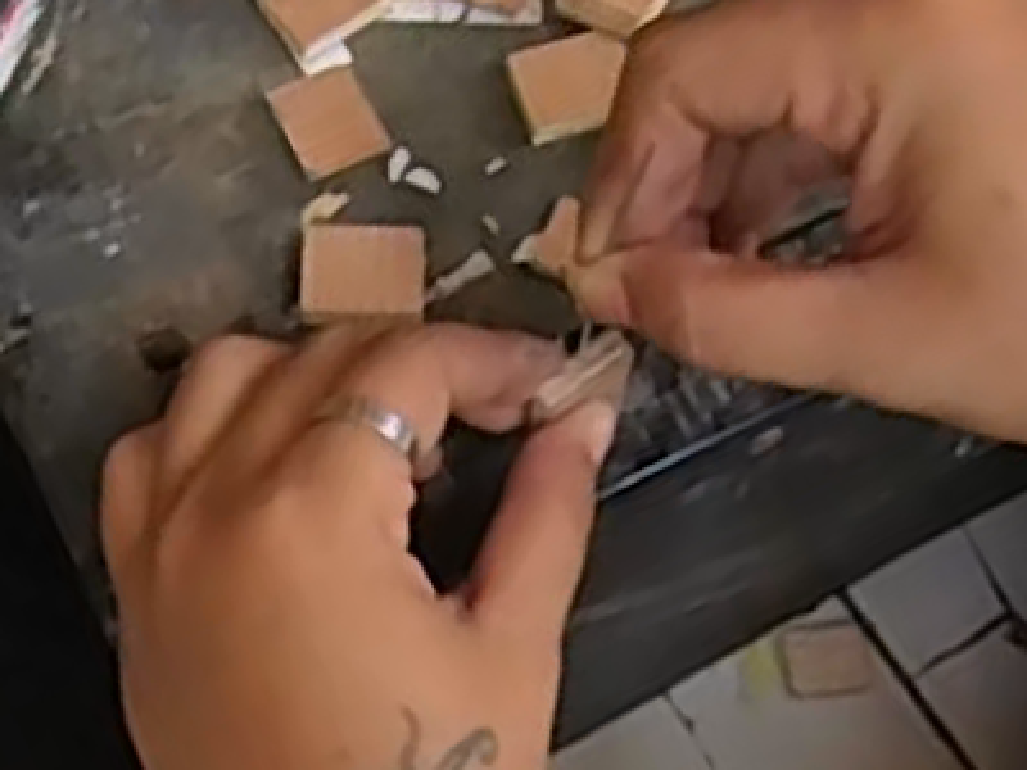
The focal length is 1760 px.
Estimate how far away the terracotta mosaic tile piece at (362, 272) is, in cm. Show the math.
Edge pixels: (298, 272), (426, 272)
True size ≈ 2.5 cm
Apparent size = 426 - 298 = 128 px
Depth = focal length × true size / apparent size = 1760 × 2.5 / 128 = 34.4 cm
